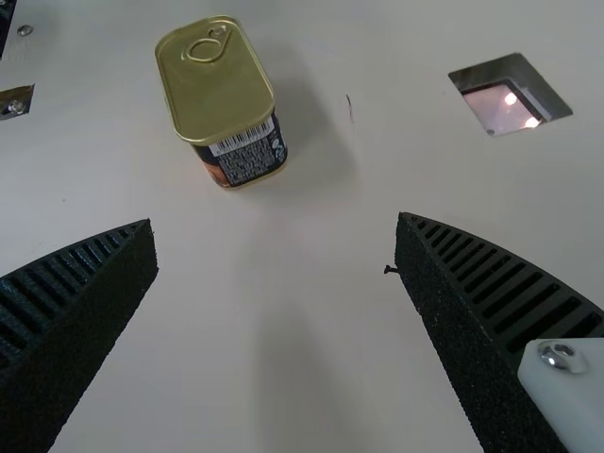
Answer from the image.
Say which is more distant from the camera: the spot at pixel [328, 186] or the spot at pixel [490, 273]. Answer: the spot at pixel [328, 186]
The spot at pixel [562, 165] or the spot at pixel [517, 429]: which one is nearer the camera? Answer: the spot at pixel [517, 429]
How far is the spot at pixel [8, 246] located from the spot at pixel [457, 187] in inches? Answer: 11.2 in
